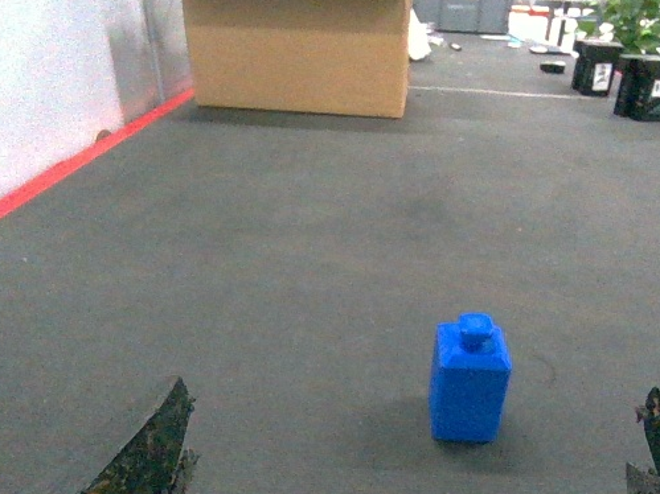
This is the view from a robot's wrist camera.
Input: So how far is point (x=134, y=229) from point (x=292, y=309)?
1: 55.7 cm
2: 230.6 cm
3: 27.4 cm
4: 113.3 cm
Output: 3
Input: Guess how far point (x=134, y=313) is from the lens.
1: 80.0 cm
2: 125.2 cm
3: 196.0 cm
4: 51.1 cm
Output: 4
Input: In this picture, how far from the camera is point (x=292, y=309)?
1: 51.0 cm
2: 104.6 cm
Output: 1
